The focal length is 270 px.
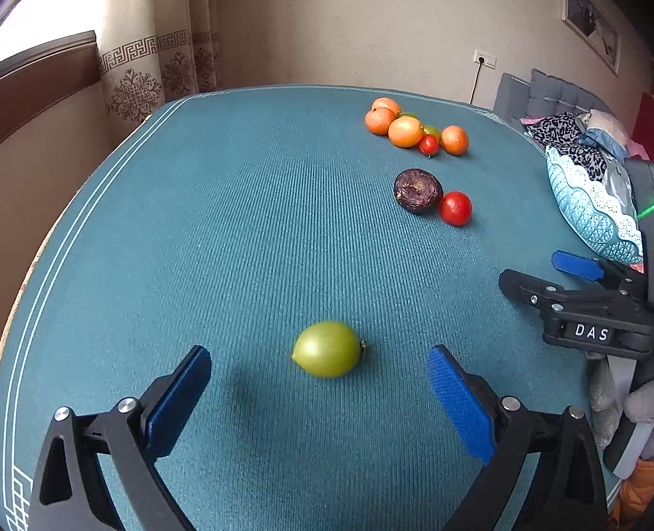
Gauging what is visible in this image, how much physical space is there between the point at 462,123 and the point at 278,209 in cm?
42.1

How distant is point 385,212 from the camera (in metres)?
0.210

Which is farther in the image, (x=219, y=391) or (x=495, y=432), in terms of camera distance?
(x=219, y=391)

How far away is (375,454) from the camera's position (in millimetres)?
102

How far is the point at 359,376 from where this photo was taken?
0.419 ft

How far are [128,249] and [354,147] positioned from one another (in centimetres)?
24.7

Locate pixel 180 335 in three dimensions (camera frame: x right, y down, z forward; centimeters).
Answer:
(-8.2, 3.9, 13.0)

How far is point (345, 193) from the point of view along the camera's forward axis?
22.1cm

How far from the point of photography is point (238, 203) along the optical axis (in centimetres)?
20.2

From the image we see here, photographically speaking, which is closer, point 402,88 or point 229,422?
point 229,422

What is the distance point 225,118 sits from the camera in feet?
1.038

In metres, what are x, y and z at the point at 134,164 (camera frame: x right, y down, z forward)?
(-0.224, -0.122, 0.240)

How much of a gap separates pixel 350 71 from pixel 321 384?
1.564 m

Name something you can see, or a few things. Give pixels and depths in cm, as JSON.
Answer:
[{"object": "green tomato", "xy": [327, 348], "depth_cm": 11.4}, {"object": "teal table", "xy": [232, 249], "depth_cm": 17.1}]

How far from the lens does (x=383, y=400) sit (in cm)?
12.0

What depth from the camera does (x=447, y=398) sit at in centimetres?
8.7

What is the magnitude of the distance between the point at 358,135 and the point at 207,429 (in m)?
0.325

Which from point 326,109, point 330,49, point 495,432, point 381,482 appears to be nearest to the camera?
point 495,432
